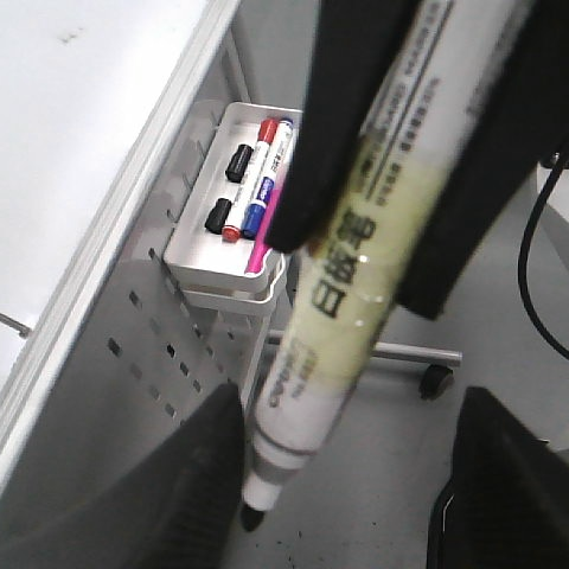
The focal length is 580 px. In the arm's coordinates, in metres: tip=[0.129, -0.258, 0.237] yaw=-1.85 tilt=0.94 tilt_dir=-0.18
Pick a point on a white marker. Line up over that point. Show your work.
White marker: pixel (340, 298)
Where the gripper would land: (349, 427)
Gap right in the picture ~ 0.001 m
Gap up in the picture ~ 0.011 m
Picture right, in the arm's axes = (cos(yaw), sin(yaw)) = (cos(-1.85), sin(-1.85)) = (-0.276, -0.961)
Picture up, in the arm's axes = (-sin(yaw), cos(yaw)) = (0.961, -0.276)
Move = gap right * picture right + gap up * picture up = 0.001 * (-0.276, -0.961) + 0.011 * (0.961, -0.276) = (0.010, -0.004) m
Target = tip + move = (0.129, -0.258) + (0.010, -0.004) = (0.139, -0.262) m
Length of the move = sqrt(0.010**2 + (-0.004)**2) = 0.011 m
Lined up already (within 0.02 m)? 0.011 < 0.02, so yes
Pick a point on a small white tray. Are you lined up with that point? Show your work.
Small white tray: pixel (215, 251)
Where the gripper would land: (349, 427)
Gap right in the picture ~ -0.148 m
Gap up in the picture ~ 0.249 m
Picture right, in the arm's axes = (cos(yaw), sin(yaw)) = (cos(-1.85), sin(-1.85)) = (-0.276, -0.961)
Picture up, in the arm's axes = (-sin(yaw), cos(yaw)) = (0.961, -0.276)
Move = gap right * picture right + gap up * picture up = -0.148 * (-0.276, -0.961) + 0.249 * (0.961, -0.276) = (0.280, 0.074) m
Target = tip + move = (0.129, -0.258) + (0.280, 0.074) = (0.409, -0.184) m
Length of the move = sqrt(0.280**2 + 0.074**2) = 0.290 m
Lined up (within 0.02 m)? 0.290 >= 0.02, so no
